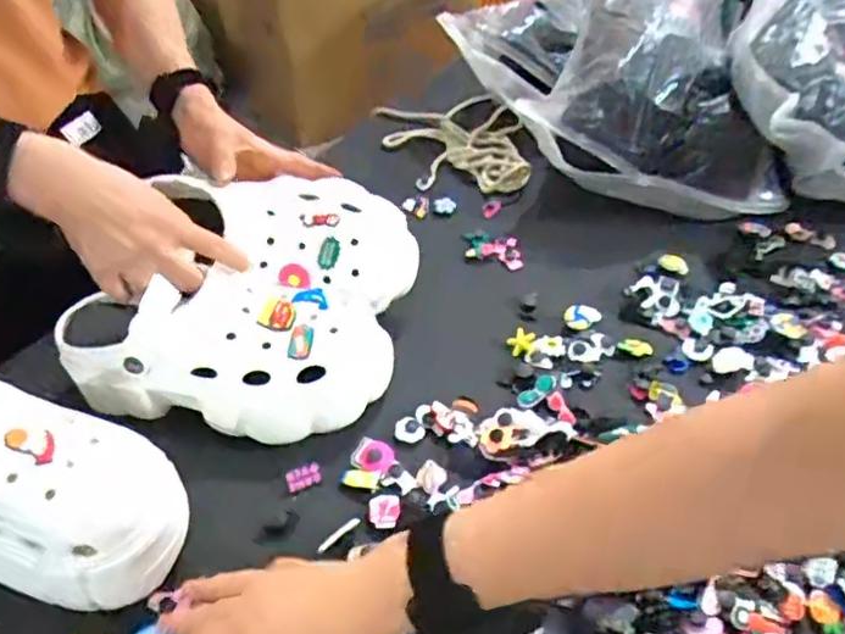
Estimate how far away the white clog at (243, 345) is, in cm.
57.4
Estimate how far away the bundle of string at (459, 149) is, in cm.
86.6
